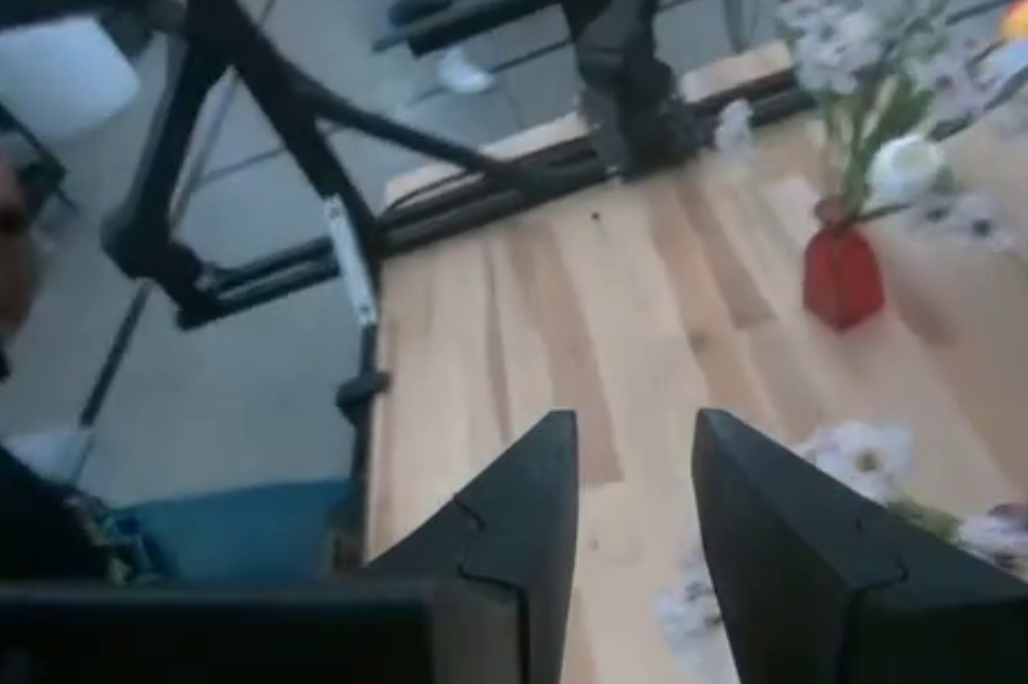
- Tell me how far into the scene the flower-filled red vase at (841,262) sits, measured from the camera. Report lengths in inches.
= 23.4
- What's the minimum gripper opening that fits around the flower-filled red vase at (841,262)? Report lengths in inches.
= 2.3
